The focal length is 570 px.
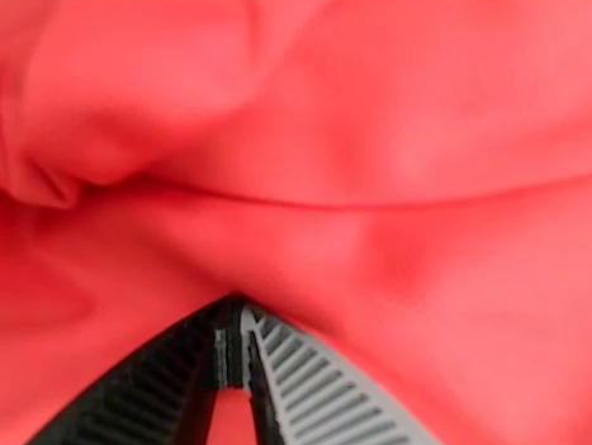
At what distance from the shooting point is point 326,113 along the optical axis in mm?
115

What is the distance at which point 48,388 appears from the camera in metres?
0.120

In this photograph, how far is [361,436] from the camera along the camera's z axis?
8.4cm

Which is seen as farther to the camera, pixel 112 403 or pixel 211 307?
pixel 211 307

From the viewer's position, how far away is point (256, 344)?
0.106 m

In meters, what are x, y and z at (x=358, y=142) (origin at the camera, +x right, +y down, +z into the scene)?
(0.012, -0.016, 0.115)

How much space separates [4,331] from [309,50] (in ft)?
0.290

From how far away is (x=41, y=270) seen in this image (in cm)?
12.4

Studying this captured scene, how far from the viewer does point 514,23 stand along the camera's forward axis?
115mm

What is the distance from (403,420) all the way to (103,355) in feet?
0.219

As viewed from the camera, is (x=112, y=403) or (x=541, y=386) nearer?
(x=112, y=403)

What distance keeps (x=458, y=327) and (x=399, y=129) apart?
0.043 m

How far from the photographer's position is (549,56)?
116mm

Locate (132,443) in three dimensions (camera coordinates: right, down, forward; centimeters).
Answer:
(-2.4, 3.2, 8.3)

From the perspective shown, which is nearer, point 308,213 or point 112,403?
point 112,403

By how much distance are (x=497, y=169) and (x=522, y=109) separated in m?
0.012

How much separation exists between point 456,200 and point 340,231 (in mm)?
25

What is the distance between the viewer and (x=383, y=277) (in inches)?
4.64

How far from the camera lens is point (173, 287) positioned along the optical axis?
122mm

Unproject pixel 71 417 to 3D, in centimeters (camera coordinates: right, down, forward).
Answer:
(-3.4, 3.0, 8.5)
